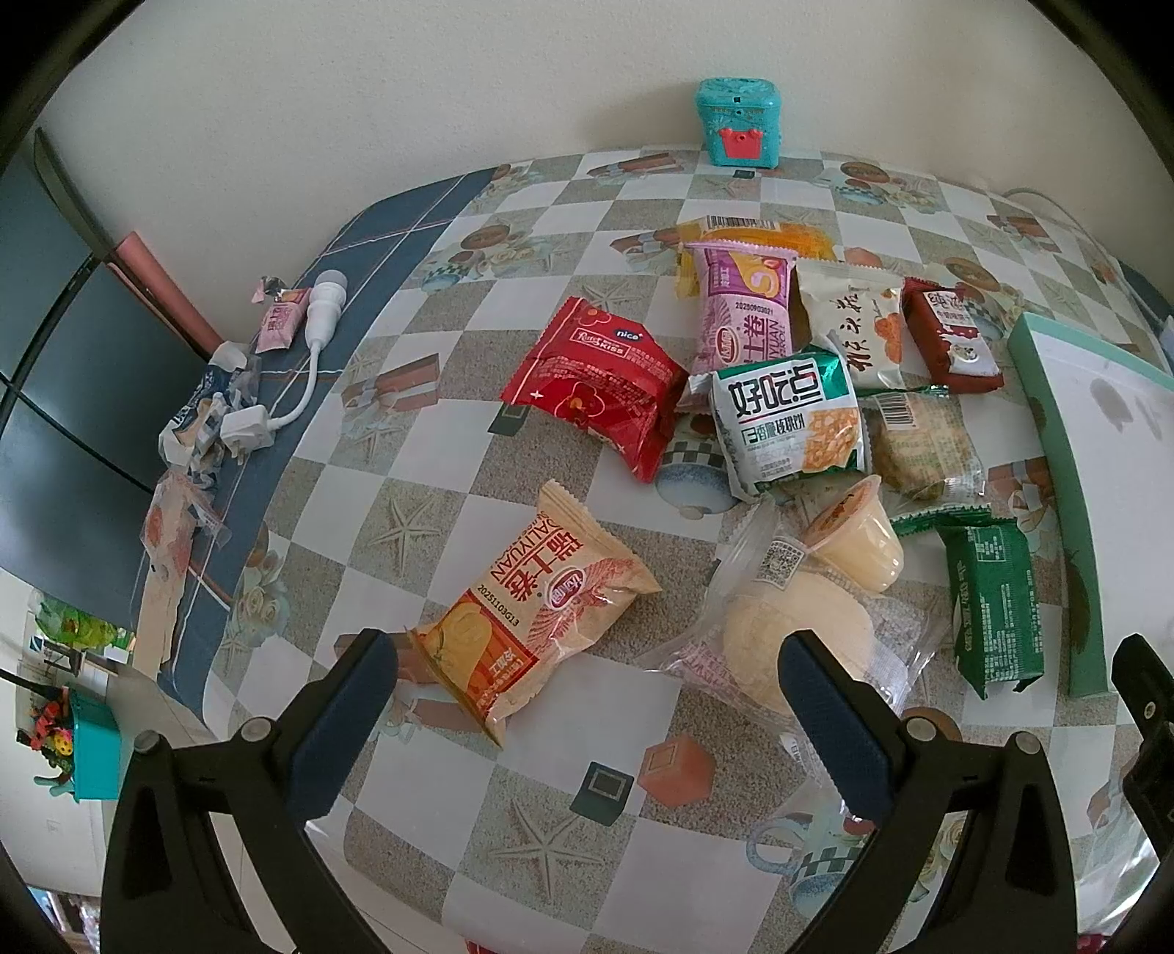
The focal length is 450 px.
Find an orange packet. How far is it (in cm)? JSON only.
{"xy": [564, 581], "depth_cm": 16.5}
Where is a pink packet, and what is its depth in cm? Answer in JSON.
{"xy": [283, 319], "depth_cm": 37.6}
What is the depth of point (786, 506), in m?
0.191
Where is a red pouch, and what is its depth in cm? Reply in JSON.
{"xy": [596, 369], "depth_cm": 19.4}
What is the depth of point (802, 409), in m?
0.170
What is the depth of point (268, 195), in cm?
53.9
